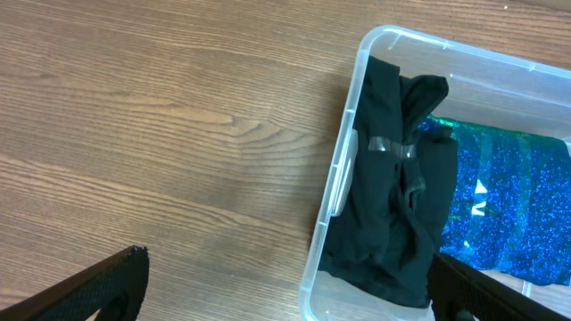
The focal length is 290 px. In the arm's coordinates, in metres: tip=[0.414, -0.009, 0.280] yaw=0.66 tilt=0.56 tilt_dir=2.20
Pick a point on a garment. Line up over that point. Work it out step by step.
Garment: pixel (384, 240)
Spot straight below the gripper: (280, 210)
Offset right in the picture: about 0.094 m
Offset up in the picture: about -0.018 m
Picture right, in the arm's axes = (cos(yaw), sin(yaw)) = (cos(0.66), sin(0.66)) = (0.790, 0.613)
Picture up, in the arm's axes = (-sin(yaw), cos(yaw)) = (-0.613, 0.790)
Move = offset right * picture right + offset up * picture up = 0.094 * (0.790, 0.613) + (-0.018) * (-0.613, 0.790) = (0.085, 0.043) m
Target = tip + move = (0.414, -0.009) + (0.085, 0.043) = (0.499, 0.034) m
Distance to move = sqrt(0.085^2 + 0.043^2) = 0.095 m
Lined up before the move (within 0.02 m)? 0.095 >= 0.02, so no
